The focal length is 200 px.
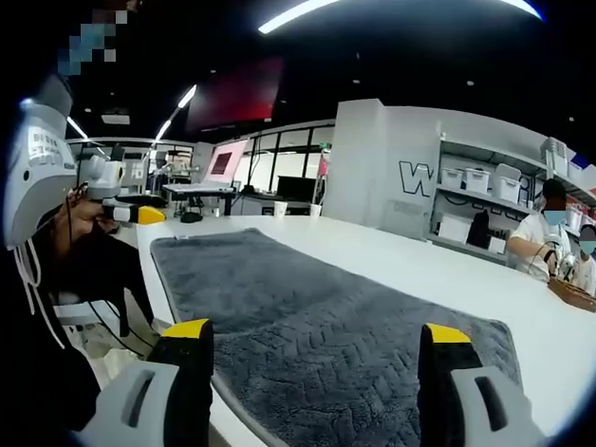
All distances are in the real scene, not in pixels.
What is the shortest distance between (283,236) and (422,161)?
2623 millimetres

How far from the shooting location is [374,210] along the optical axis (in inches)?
107.77

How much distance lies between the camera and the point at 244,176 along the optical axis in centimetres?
562.6

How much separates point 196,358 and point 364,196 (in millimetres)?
2873

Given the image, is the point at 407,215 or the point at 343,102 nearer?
the point at 407,215

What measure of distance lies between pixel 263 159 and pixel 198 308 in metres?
5.307

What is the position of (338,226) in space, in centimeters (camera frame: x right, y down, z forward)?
(21.8, 1.5, 107.0)

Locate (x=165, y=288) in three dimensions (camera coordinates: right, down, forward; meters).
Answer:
(-0.196, 0.091, 0.236)

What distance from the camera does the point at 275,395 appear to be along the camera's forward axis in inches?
4.40

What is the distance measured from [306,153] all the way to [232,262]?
4.201 m

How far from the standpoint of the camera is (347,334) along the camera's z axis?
201mm

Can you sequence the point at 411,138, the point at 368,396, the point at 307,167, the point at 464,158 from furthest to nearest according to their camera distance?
the point at 307,167 → the point at 411,138 → the point at 464,158 → the point at 368,396

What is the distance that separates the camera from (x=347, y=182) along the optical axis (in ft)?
9.435

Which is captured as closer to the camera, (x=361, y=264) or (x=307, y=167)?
(x=361, y=264)

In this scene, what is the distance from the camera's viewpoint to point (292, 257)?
457 millimetres

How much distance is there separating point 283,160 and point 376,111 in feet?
8.681

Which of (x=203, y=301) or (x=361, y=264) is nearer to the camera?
(x=203, y=301)

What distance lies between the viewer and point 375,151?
2601mm

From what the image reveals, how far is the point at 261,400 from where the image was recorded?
0.341ft

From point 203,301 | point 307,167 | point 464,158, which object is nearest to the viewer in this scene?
point 203,301

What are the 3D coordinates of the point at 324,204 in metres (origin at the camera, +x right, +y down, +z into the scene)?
(0.408, -0.299, 3.120)

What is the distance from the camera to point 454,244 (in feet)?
5.402

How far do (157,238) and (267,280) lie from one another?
339mm
